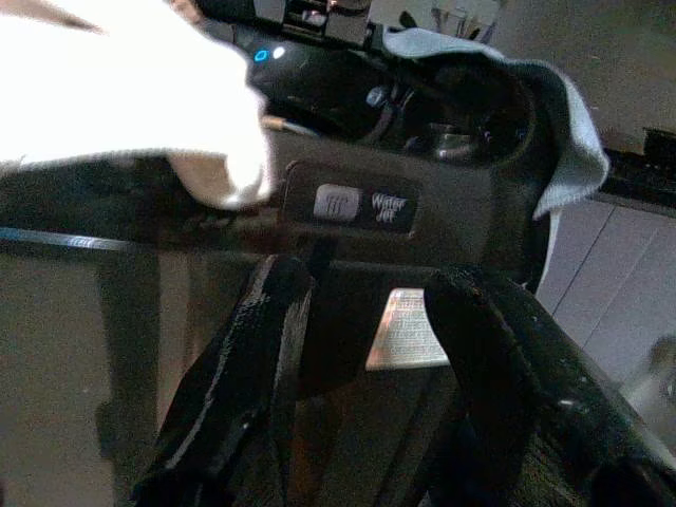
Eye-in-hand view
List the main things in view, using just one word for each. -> Cloth, button, label, panels, gripper
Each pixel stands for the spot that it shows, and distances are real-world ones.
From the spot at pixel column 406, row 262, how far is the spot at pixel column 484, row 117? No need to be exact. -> 121 mm.
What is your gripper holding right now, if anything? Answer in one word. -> Nothing
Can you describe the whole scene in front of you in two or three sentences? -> I see a dark, glossy fixture with a panel labelled "Water Jet" and a pale cloth draped over its right side. A very bright white shape fills the upper left, and my two black gripper fingers reach in from below. The picture is dim and grainy, with pale panels on the right.
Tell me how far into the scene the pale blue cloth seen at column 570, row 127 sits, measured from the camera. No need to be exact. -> 247 mm.
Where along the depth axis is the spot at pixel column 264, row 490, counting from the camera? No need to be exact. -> 62 mm.
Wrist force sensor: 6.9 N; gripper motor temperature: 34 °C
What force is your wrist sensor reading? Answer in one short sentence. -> My wrist force sensor reads 6.9 N.
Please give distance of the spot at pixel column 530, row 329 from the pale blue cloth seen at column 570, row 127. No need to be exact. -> 224 mm.
